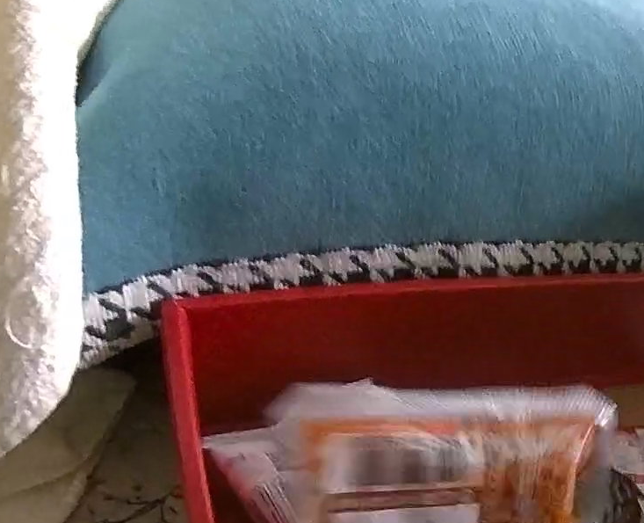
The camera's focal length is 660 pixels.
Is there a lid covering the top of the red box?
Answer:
No, it's open.
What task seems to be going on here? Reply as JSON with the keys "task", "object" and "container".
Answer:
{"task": "moving a packet into or out of a box", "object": "clear and orange plastic packet", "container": "red box"}
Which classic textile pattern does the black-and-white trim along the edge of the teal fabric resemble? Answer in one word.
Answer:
Houndstooth
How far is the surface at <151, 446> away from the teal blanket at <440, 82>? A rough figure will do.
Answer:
Estimated: 17 cm.
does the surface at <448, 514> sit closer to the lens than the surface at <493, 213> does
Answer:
Yes
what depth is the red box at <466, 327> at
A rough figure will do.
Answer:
About 25 cm.
